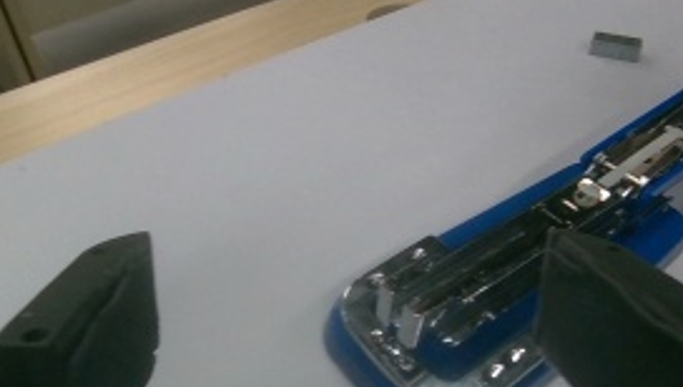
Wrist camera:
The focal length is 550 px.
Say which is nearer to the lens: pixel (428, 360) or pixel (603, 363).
pixel (603, 363)
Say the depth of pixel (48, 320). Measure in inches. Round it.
about 3 inches
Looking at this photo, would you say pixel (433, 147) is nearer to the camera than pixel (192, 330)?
no
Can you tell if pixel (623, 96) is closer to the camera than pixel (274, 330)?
no
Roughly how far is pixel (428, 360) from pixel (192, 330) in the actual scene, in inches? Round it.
about 3 inches
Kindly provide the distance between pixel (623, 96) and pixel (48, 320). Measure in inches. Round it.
about 11 inches
